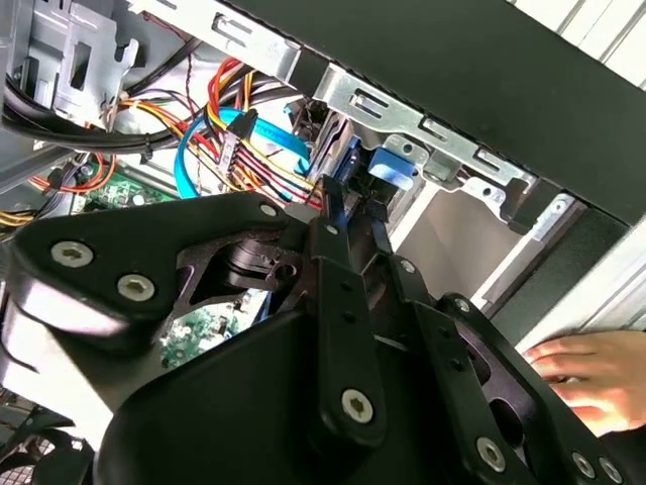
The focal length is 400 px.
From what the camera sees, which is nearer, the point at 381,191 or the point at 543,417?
the point at 543,417

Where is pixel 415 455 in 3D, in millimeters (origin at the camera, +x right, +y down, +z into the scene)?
(16, 37, 69)

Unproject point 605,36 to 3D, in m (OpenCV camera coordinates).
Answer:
(0.190, -0.136, 0.265)

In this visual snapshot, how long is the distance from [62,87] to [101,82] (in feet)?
0.079

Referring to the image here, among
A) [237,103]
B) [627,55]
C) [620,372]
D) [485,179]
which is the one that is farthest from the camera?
[620,372]

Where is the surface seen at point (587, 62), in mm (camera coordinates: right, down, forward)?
(78, -52, 116)

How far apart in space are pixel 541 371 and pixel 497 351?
1.083 feet

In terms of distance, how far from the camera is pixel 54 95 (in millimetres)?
276

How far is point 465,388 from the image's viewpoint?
0.079 meters

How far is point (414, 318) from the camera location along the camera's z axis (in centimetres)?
9.6

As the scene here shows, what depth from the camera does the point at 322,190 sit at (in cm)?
14.9

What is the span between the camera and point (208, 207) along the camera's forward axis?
0.098 m

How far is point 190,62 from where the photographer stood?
0.268 meters

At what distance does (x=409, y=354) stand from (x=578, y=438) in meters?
0.040

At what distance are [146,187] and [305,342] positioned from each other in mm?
262

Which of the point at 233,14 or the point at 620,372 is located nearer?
the point at 233,14

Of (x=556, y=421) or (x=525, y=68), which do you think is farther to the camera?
(x=525, y=68)

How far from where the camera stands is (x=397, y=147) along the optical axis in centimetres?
14.3

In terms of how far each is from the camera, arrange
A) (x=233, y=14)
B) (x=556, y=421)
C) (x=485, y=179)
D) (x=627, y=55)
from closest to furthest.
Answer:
(x=556, y=421) < (x=233, y=14) < (x=485, y=179) < (x=627, y=55)

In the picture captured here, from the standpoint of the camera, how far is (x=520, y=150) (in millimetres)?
128

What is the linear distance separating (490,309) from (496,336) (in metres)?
0.055

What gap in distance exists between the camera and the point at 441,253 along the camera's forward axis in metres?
0.253

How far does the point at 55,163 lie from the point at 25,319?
0.225m
